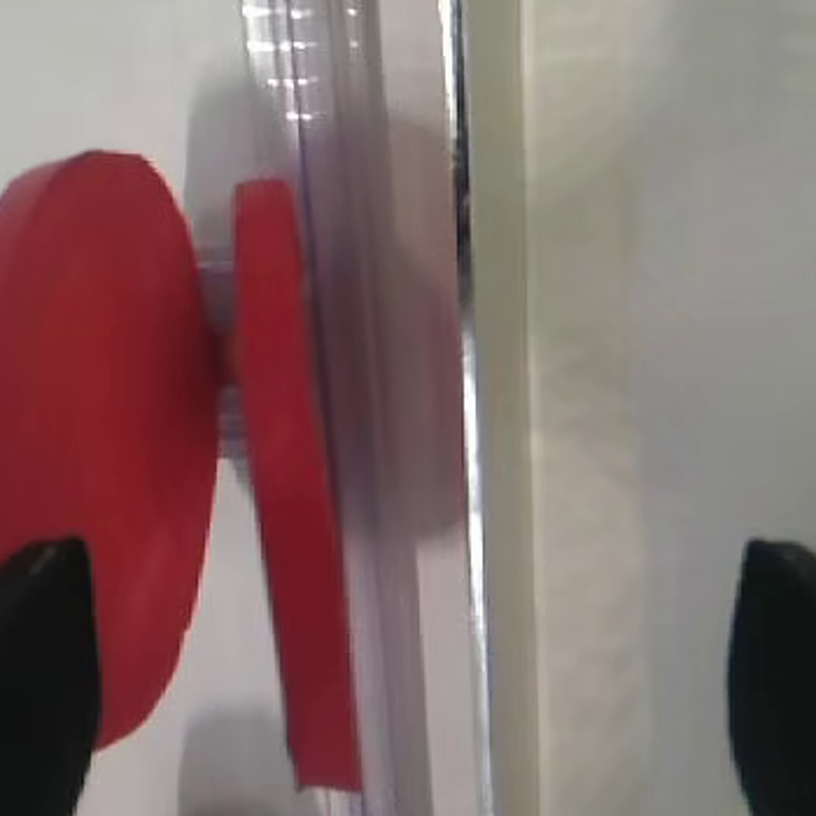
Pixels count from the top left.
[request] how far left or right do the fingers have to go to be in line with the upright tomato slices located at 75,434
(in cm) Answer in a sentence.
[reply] The lateral offset of the upright tomato slices located at 75,434 from the gripper fingertips is 4.1 cm to the left.
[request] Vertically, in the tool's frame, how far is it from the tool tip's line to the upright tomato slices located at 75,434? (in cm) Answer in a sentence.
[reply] According to the wrist camera, the upright tomato slices located at 75,434 sit relative to the claw's center line at 0.7 cm up.
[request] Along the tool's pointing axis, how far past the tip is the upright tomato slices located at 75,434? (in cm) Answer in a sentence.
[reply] Along the tool axis, the upright tomato slices located at 75,434 sit beyond the tool tip by 2.3 cm.
